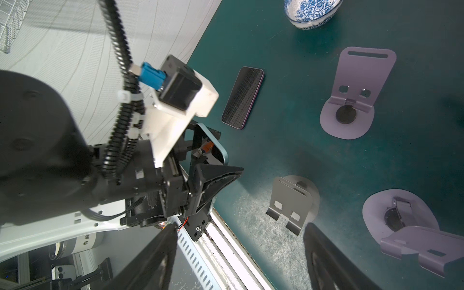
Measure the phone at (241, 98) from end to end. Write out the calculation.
True size ≈ 14.9 cm
Edges: (231, 126), (254, 68)
Apparent size = √((254 − 231)² + (126 − 68)²) = 62 px
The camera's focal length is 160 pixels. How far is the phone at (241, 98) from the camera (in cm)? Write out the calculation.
Depth = focal length × true size / apparent size = 160 × 14.9 / 62 = 38.5 cm
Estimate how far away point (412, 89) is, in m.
0.266
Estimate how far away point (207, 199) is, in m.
0.202
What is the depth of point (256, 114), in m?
0.393
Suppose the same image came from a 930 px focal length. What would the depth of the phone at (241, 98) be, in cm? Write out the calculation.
Depth = focal length × true size / apparent size = 930 × 14.9 / 62 = 223.5 cm
